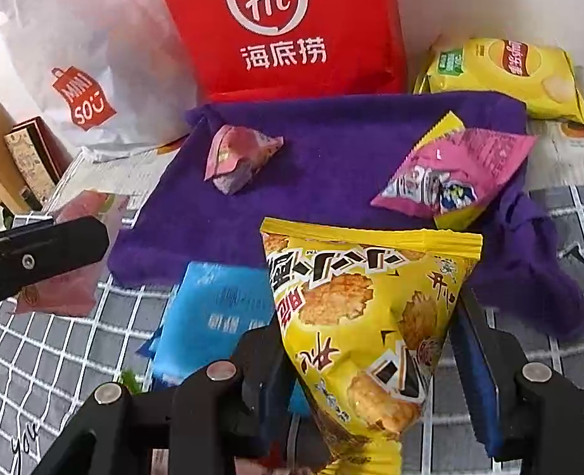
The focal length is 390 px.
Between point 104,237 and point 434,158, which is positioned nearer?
point 104,237

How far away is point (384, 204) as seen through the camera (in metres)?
0.303

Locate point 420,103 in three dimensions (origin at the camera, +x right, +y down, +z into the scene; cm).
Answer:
(12.4, -13.1, 35.1)

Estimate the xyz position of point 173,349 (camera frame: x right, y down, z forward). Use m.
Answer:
(-0.079, 0.072, 0.237)

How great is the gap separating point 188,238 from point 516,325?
281 mm

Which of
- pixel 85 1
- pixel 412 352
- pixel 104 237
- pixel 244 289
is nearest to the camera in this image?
pixel 412 352

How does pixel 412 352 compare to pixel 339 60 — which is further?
pixel 339 60

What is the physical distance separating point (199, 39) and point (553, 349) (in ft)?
1.428

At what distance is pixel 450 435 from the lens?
0.203m

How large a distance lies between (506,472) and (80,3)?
552 millimetres

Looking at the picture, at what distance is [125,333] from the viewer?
32.9cm

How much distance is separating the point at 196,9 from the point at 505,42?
1.128 feet

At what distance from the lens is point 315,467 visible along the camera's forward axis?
21.9 centimetres

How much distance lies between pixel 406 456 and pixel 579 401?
18.2cm

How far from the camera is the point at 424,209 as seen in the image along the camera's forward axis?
28.1 centimetres

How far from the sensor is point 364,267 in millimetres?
96

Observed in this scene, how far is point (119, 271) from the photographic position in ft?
1.128

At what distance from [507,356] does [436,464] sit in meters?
0.168

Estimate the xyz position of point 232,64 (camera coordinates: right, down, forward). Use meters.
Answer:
(-0.073, -0.186, 0.398)

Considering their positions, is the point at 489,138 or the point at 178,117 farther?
the point at 178,117

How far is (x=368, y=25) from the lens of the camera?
1.030 feet

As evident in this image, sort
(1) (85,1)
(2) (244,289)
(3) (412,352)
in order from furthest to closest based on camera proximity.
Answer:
(1) (85,1) → (2) (244,289) → (3) (412,352)

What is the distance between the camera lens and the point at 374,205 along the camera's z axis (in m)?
0.323
